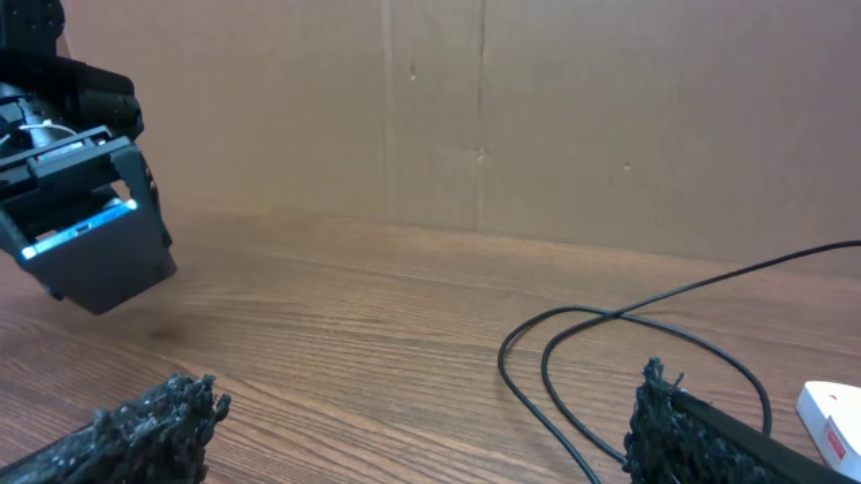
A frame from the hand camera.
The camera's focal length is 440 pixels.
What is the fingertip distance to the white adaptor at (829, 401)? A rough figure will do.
36 cm
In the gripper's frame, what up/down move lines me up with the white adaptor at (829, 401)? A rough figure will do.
16 cm down
